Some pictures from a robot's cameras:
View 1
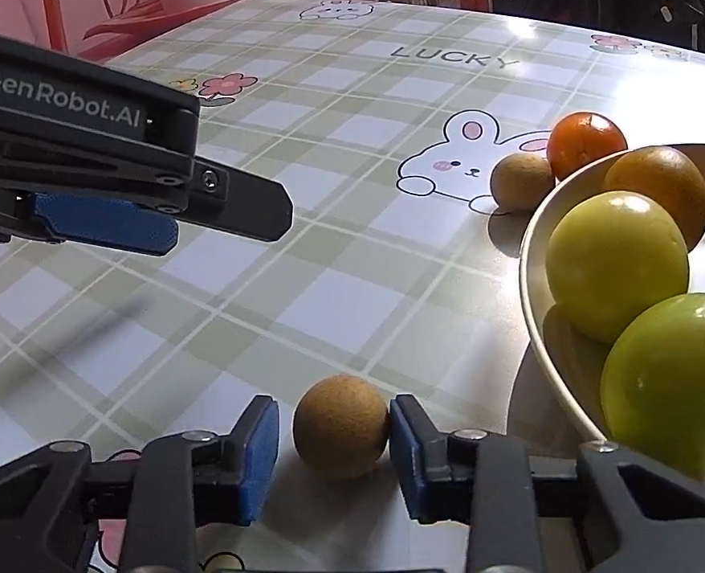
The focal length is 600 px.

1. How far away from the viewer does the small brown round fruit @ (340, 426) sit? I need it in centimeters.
Depth: 13 centimetres.
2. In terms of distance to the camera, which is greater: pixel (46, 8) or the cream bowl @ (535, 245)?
Pixel (46, 8), it's more distant.
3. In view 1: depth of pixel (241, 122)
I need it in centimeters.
Close to 35 centimetres.
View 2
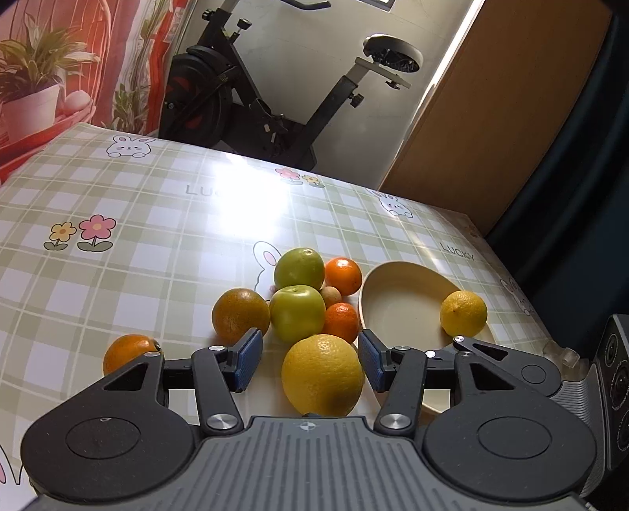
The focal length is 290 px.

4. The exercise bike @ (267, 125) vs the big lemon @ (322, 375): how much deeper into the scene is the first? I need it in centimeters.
By about 65 centimetres.
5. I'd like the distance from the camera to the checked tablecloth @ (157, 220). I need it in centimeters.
It's about 28 centimetres away.
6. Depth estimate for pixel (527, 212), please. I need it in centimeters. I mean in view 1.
Depth: 25 centimetres.
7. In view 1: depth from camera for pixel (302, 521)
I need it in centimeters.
Pixel (302, 521) sits about 15 centimetres away.
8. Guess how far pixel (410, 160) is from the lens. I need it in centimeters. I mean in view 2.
Maybe 64 centimetres.
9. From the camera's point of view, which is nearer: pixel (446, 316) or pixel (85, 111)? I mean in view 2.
Pixel (446, 316) is nearer.
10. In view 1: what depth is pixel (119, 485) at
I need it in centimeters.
Roughly 8 centimetres.
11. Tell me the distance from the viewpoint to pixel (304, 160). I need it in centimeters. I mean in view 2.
Around 107 centimetres.
